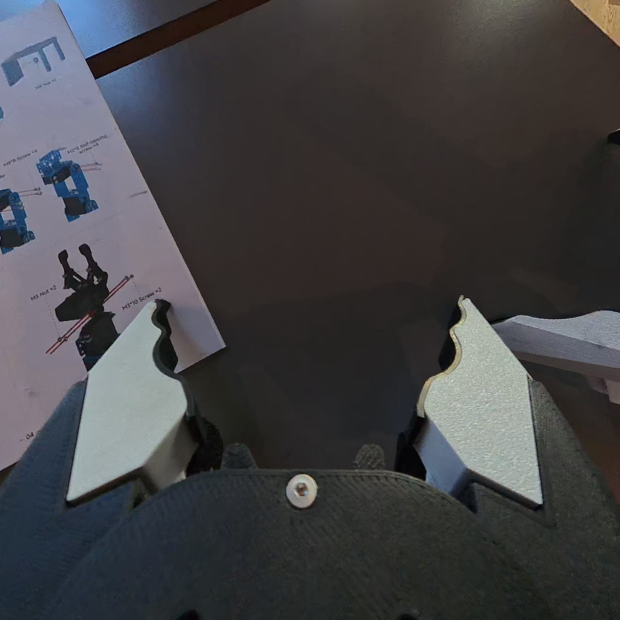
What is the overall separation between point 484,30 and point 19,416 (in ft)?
1.182

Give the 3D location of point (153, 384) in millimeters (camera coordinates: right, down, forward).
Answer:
(-46, 22, 77)

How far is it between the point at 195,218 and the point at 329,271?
84 mm

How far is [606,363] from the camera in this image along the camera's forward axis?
3.60 inches

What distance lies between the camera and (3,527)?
0.161ft

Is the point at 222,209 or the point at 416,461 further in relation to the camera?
the point at 222,209

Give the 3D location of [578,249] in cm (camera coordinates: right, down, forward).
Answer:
(14.7, -3.3, 14.3)

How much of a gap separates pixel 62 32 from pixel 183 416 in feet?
0.939

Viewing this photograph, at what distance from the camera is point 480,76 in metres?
0.167

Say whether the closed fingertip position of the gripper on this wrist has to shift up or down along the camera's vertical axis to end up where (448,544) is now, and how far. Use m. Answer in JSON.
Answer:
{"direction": "down", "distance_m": 0.053}

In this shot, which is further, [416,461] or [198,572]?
[416,461]

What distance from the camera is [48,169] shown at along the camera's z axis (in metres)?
0.160

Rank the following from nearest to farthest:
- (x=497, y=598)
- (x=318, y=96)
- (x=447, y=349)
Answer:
(x=497, y=598) < (x=447, y=349) < (x=318, y=96)

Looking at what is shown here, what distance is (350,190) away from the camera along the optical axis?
154mm

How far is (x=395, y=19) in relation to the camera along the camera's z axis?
0.586ft

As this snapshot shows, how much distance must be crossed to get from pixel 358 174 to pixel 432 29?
123 millimetres

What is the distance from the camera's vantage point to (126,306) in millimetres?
142

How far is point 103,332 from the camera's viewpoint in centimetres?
14.0

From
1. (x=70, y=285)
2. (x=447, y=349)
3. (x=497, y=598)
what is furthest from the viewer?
(x=70, y=285)

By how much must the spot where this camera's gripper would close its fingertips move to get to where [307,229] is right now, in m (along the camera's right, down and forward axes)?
(-0.001, -0.032, -0.003)

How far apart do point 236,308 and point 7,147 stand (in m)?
0.183

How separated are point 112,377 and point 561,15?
33.2 centimetres

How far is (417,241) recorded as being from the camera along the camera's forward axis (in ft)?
0.481

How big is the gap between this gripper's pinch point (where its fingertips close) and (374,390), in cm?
6.8

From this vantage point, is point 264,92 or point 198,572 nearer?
point 198,572

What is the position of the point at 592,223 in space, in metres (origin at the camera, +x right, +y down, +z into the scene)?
(0.158, -0.048, 0.145)

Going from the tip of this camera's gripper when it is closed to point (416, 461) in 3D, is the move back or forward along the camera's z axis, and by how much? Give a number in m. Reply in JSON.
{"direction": "back", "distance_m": 0.029}
